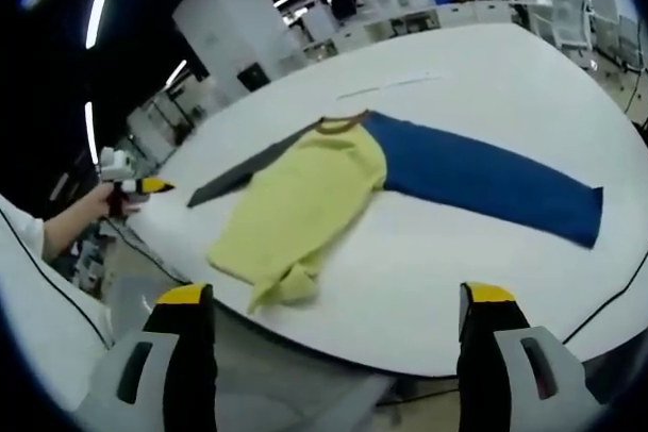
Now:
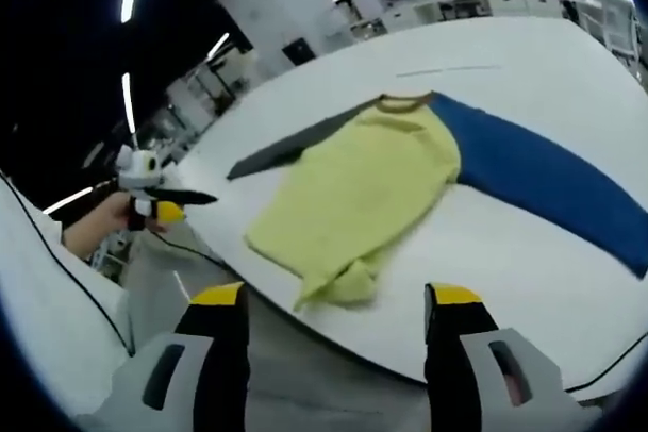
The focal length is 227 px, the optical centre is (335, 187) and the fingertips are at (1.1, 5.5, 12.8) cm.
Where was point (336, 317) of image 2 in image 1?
[284, 315]
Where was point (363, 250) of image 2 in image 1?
[301, 254]
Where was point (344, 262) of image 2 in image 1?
[286, 266]
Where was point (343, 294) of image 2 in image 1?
[287, 294]
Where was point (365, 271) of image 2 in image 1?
[304, 273]
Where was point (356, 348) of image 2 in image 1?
[305, 341]
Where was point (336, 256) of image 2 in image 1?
[279, 262]
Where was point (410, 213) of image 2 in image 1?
[340, 219]
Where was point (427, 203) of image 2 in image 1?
[355, 210]
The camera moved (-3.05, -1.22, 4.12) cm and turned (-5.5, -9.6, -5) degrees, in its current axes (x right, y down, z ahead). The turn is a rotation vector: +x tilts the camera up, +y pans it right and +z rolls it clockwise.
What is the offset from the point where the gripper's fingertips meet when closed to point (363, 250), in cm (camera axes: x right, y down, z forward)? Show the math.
In image 1: (301, 254)
Lens distortion: too large to triangulate
Depth: about 22.3 cm
Right of the camera: about 2.8 cm
Down from the camera: about 6.4 cm
Offset = (right, down, depth) - fingertips = (2.8, 6.4, 22.3) - (1.1, 5.5, 12.8) = (1.7, 0.9, 9.5) cm
Between the fingers? no
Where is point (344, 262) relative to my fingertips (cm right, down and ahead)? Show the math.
In image 1: (286, 266)
Lens distortion: too large to triangulate
Depth: about 21.9 cm
Right of the camera: about 0.9 cm
Down from the camera: about 7.5 cm
Offset = (right, down, depth) - fingertips = (0.9, 7.5, 21.9) - (1.1, 5.5, 12.8) = (-0.2, 2.0, 9.1) cm
Between the fingers? no
